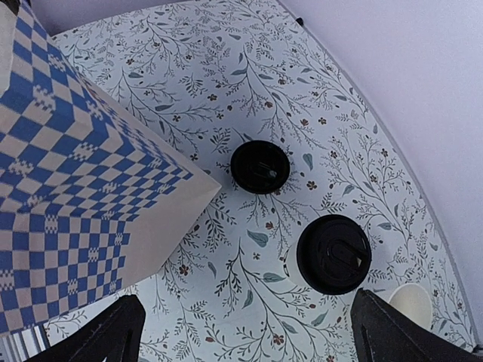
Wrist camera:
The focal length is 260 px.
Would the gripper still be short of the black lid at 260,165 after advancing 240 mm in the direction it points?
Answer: yep
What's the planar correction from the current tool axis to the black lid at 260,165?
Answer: right by 28 mm, down by 64 mm
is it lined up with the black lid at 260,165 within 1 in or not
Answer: nope
